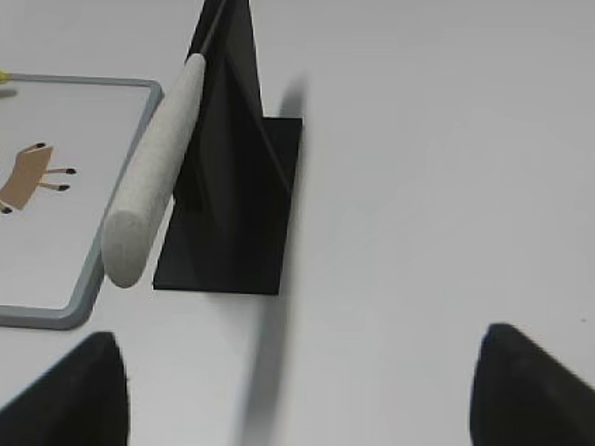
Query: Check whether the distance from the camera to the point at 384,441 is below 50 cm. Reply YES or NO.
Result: YES
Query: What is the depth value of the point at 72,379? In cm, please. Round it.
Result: 10 cm
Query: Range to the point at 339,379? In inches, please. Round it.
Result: 15 in
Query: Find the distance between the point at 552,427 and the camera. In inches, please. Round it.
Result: 3 in
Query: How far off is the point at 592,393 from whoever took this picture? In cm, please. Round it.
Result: 9 cm
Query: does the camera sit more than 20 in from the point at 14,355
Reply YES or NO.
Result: NO
